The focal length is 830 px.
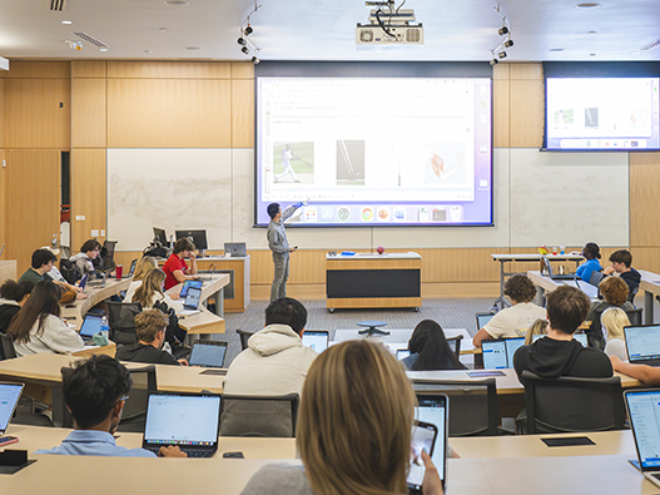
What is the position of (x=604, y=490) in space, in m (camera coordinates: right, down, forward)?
(0.81, 0.72, 2.41)

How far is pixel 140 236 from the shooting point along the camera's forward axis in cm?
1418

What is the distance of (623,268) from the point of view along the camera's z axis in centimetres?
880

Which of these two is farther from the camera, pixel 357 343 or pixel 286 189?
pixel 286 189

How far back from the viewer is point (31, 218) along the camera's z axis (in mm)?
14712

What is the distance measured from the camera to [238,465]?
8.79ft

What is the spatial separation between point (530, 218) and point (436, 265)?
1.79 meters

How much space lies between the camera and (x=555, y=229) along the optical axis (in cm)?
1413

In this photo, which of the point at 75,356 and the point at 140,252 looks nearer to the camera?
the point at 75,356

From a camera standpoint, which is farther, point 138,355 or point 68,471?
point 138,355

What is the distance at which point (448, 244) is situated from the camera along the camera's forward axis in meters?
14.1

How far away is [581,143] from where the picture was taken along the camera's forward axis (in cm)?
1409

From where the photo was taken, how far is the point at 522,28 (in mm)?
10987

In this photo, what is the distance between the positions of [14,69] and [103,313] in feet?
25.8

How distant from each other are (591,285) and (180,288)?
4.57 m

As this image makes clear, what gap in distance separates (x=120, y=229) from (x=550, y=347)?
1108 cm

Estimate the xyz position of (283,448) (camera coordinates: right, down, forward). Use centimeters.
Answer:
(-17, 75, 313)

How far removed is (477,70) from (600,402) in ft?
35.5

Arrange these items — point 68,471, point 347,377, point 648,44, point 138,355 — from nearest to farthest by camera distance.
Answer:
point 347,377 → point 68,471 → point 138,355 → point 648,44

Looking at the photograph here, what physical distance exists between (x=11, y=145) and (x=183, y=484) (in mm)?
13304

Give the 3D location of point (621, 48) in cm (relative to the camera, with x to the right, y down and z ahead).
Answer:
(440, -300, 1247)

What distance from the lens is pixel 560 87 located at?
14022 mm

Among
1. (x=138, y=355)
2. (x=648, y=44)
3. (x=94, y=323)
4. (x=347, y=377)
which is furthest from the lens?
(x=648, y=44)
